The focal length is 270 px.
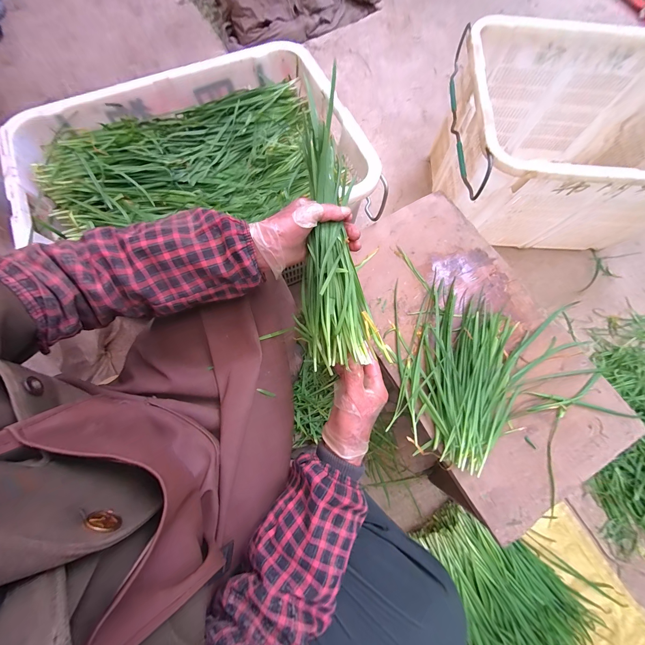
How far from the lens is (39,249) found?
0.29 m

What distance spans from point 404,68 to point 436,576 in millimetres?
1512

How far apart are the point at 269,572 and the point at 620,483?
0.94 m

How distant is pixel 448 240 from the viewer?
0.60 metres

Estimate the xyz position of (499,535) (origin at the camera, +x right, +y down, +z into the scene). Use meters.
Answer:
(0.289, 0.348, 0.446)

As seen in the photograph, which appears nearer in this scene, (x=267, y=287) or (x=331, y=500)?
(x=331, y=500)

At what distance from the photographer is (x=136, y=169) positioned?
1.856 feet

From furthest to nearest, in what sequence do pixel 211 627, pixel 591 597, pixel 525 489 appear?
pixel 591 597
pixel 525 489
pixel 211 627

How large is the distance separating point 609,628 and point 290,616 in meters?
0.84

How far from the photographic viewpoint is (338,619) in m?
0.34

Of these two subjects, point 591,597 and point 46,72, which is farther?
point 46,72

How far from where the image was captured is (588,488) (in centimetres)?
71.0

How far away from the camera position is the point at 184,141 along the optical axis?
620 mm

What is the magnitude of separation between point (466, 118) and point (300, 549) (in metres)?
0.93

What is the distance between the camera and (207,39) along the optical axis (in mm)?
1094

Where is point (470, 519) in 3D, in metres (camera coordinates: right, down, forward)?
(0.349, 0.465, 0.642)

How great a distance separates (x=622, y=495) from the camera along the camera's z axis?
69.7 cm

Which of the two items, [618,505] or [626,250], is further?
[626,250]

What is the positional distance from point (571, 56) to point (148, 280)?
1.13 metres

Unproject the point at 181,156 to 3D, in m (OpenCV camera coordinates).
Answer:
(-0.316, -0.373, 0.612)

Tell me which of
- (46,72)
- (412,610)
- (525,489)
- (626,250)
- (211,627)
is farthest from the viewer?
(46,72)

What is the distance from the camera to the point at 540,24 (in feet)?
2.16

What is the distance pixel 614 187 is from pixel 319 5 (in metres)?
1.26
